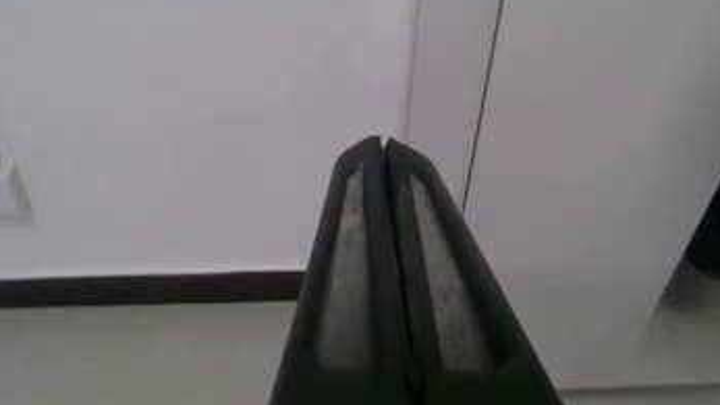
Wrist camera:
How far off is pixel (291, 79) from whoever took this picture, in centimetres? Maybe 79.0 centimetres.
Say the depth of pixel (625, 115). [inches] I'd say 20.9 inches.
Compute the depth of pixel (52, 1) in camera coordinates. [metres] The camera is 0.694 metres from pixel (52, 1).
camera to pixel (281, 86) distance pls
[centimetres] Depth: 79.6 centimetres.
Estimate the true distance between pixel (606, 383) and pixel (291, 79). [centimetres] Just about 53.1 centimetres.
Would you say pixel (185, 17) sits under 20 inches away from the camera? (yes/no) No.
